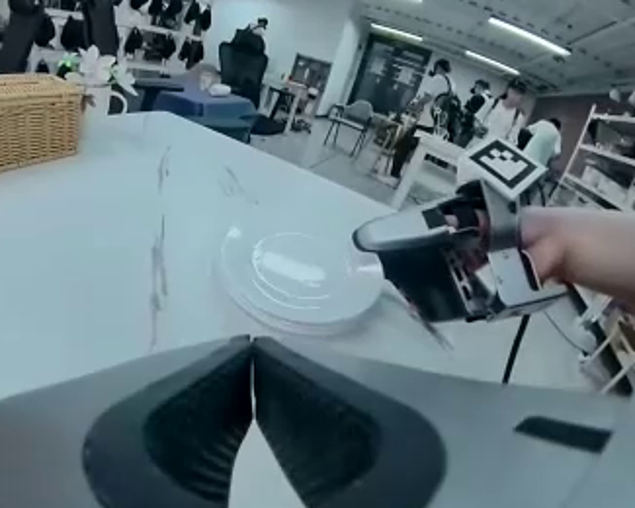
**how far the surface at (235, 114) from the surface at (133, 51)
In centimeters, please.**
172.6 cm.

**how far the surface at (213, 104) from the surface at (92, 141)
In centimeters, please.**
116.7 cm.

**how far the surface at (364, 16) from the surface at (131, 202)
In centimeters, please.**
588.9 cm.

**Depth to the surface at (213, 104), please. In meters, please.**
1.341 m.

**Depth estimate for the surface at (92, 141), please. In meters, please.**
0.362 m.

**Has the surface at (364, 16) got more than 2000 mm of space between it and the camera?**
Yes.

